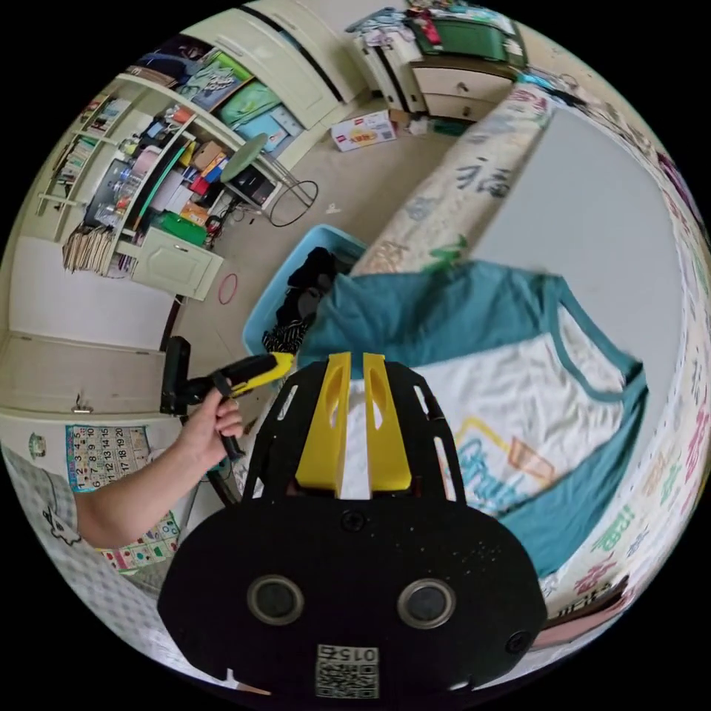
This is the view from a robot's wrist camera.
> Depth estimate for the spot at pixel (x=453, y=284), please.
approx. 14.1 inches
> What's the depth of the spot at pixel (x=456, y=273) in this frame?
approx. 14.1 inches
> Which is farther out, the spot at pixel (x=368, y=181) or the spot at pixel (x=389, y=439)?
the spot at pixel (x=368, y=181)
> What distance is the spot at pixel (x=291, y=458) from the camera at?
approx. 2.6 inches
> For this image, determine the depth of the spot at pixel (x=181, y=287).
approx. 63.0 inches
> At what distance from the camera does the spot at pixel (x=524, y=339) appear?
approx. 11.9 inches
